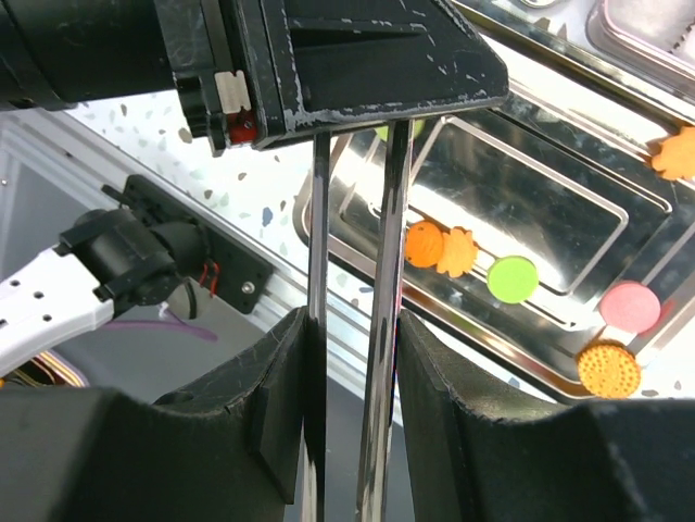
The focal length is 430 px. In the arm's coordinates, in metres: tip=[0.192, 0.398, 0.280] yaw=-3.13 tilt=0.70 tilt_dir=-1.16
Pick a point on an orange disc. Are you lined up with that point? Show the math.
Orange disc: at (424, 239)
Where the gripper would land if lowered vertically: (445, 220)
Gap right in the picture ≈ -0.017 m
Gap up in the picture ≈ -0.016 m
Picture right, in the arm's axes = (cos(yaw), sin(yaw)) = (cos(-3.13), sin(-3.13)) = (-1.000, -0.012)
Picture up, in the arm's axes = (-sin(yaw), cos(yaw)) = (0.012, -1.000)
Move = gap right × picture right + gap up × picture up = -0.017 × (-1.000, -0.012) + (-0.016) × (0.012, -1.000) = (0.017, 0.016) m
Target = tip + move = (0.192, 0.398) + (0.017, 0.016) = (0.209, 0.414) m
Length of the move = √(0.017² + 0.016²) = 0.023 m
Lined up (within 0.02 m)? 0.023 ≥ 0.02, so no
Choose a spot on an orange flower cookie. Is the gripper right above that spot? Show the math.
Orange flower cookie: at (674, 163)
Where the gripper would land if lowered vertically: (445, 220)
Gap right in the picture ≈ 0.170 m
Gap up in the picture ≈ 0.052 m
Picture right, in the arm's axes = (cos(yaw), sin(yaw)) = (cos(-3.13), sin(-3.13)) = (-1.000, -0.012)
Picture up, in the arm's axes = (-sin(yaw), cos(yaw)) = (0.012, -1.000)
Move = gap right × picture right + gap up × picture up = 0.170 × (-1.000, -0.012) + 0.052 × (0.012, -1.000) = (-0.169, -0.054) m
Target = tip + move = (0.192, 0.398) + (-0.169, -0.054) = (0.023, 0.344) m
Length of the move = √((-0.169)² + (-0.054)²) = 0.177 m
Lined up (within 0.02 m)? 0.177 ≥ 0.02, so no
